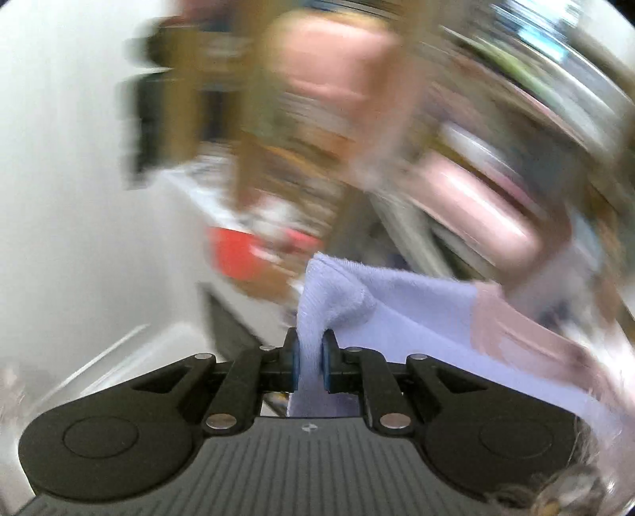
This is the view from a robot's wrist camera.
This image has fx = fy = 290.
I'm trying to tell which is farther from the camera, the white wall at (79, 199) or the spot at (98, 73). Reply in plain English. From the camera's viewpoint, the farther of the white wall at (79, 199) and the spot at (98, 73) is the white wall at (79, 199).
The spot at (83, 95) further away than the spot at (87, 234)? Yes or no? no
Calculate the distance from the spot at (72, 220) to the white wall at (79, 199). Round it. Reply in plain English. As the crow flies, the spot at (72, 220) to the white wall at (79, 199) is 11 cm.
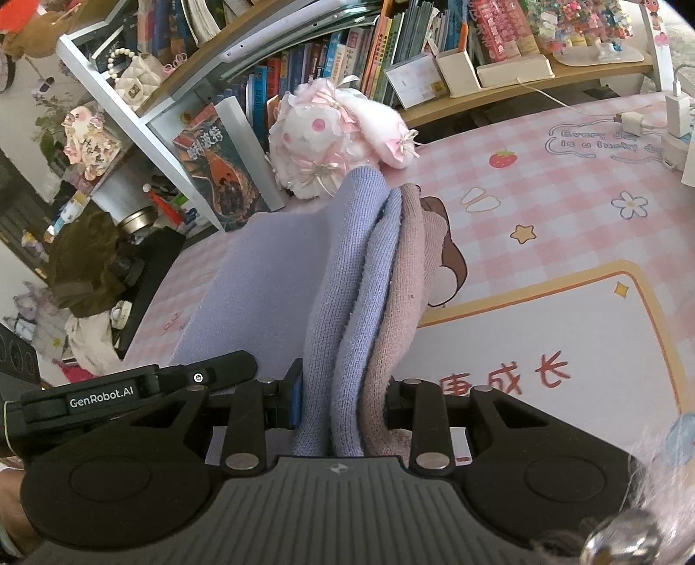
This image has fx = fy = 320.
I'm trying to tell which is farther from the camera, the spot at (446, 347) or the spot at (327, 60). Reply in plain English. From the camera's viewpoint, the farther of the spot at (446, 347) and the spot at (327, 60) is the spot at (327, 60).
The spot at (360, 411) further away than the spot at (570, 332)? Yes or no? no
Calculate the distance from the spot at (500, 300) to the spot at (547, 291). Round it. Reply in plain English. As the crow flies, the spot at (500, 300) to the spot at (547, 291) is 4 cm.
